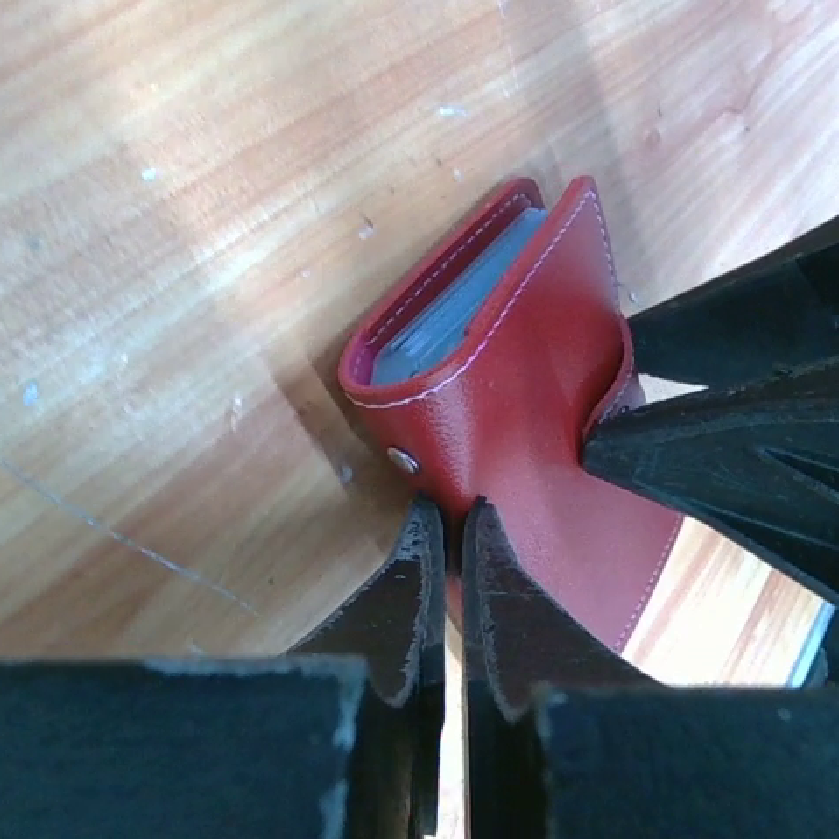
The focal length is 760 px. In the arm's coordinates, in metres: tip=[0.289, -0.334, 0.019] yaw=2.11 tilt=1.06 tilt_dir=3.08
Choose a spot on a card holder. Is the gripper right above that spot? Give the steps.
Card holder: pixel (479, 421)
Going straight down, the gripper lands at: (417, 507)
Error right in the picture ≈ -0.009 m (measured parallel to the ground, though from here the point appears right of the landing spot)
Error up in the picture ≈ 0.020 m
Picture right, in the arm's axes = (cos(yaw), sin(yaw)) = (cos(2.11), sin(2.11)) = (-0.513, 0.858)
Picture up, in the arm's axes = (-sin(yaw), cos(yaw)) = (-0.858, -0.513)
Move = error right · picture right + error up · picture up = -0.009 · (-0.513, 0.858) + 0.020 · (-0.858, -0.513) = (-0.013, -0.018) m
Target = tip + move = (0.289, -0.334) + (-0.013, -0.018) = (0.276, -0.352) m
Length of the move = √((-0.013)² + (-0.018)²) = 0.022 m
Lined up (within 0.02 m)? 0.022 ≥ 0.02, so no
